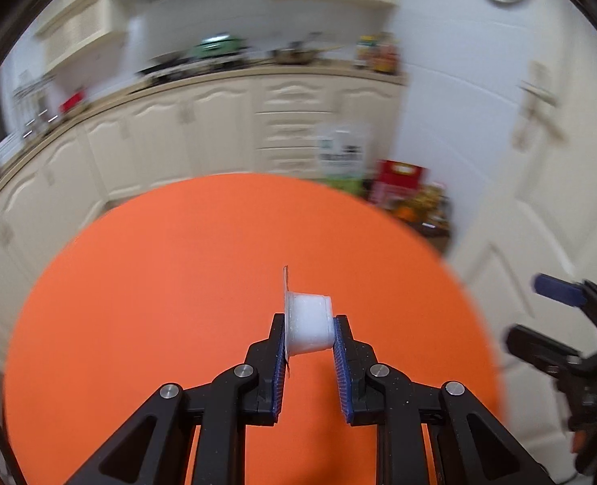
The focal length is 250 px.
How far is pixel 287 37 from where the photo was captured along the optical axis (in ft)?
4.643

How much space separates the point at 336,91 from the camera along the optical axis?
50.00 inches

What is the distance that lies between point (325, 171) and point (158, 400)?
1.539m

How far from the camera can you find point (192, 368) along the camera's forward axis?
0.210 meters

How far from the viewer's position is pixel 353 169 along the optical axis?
148.4cm

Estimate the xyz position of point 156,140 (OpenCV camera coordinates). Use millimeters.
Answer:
(-893, -649, 1373)

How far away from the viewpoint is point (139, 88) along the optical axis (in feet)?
4.010

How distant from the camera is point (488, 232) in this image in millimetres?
578

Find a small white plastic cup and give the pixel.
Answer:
(310, 324)

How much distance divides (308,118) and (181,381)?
57.35 inches

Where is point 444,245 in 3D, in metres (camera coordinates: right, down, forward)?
(0.634, 0.005, 1.009)

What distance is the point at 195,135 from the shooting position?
55.01 inches

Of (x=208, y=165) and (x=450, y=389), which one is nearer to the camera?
(x=450, y=389)

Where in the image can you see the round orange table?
(166,280)

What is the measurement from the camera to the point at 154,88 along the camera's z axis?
3.765 feet

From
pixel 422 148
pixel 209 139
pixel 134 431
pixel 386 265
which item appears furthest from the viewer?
pixel 209 139

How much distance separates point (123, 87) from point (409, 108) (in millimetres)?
2078

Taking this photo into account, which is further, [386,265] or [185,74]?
[185,74]

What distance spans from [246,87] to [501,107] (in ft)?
4.007
